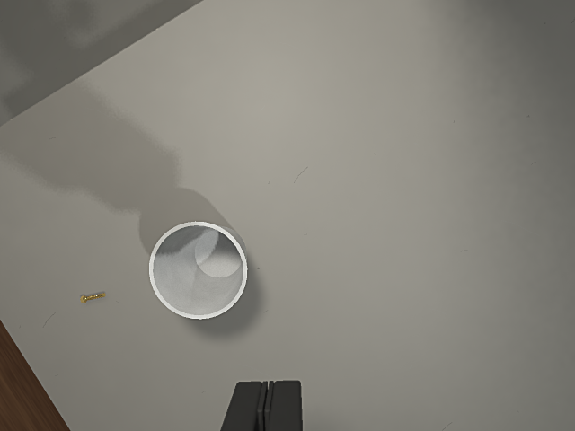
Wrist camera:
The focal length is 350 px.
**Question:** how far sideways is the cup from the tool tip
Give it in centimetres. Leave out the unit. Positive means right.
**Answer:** -8.3

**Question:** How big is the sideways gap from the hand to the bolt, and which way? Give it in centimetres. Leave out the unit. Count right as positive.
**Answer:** -19.1

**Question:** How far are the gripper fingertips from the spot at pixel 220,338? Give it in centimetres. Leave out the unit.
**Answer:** 21.1

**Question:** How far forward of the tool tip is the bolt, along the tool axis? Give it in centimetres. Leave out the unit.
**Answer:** 18.9

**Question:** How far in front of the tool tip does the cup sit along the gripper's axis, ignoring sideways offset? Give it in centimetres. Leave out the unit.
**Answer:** 18.4

